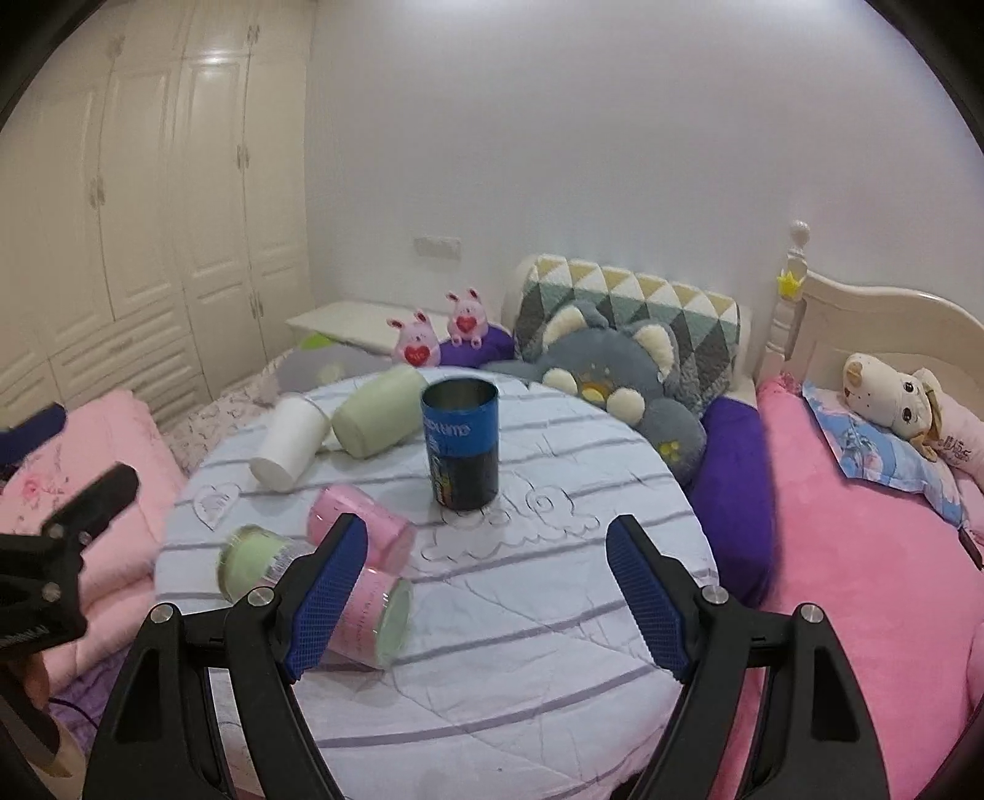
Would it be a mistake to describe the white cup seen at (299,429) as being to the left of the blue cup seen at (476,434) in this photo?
no

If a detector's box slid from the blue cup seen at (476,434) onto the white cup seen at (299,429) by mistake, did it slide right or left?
left

